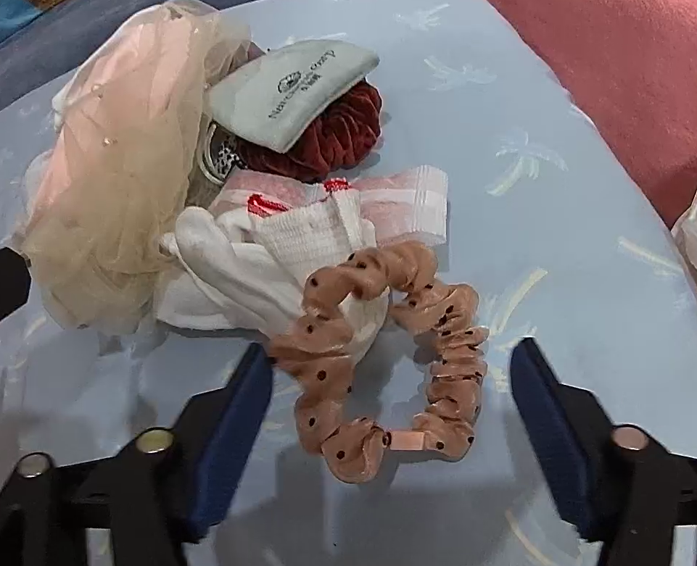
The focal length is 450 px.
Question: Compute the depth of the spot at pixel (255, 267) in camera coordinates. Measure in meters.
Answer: around 0.140m

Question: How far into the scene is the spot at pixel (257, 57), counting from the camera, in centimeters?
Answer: around 22.1cm

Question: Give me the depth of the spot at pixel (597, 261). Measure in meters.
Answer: around 0.168m

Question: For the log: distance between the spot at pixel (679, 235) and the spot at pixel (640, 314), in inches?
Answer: around 2.0in

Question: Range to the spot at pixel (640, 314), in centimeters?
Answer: around 15.1cm

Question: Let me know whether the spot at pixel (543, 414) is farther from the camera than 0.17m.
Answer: nope

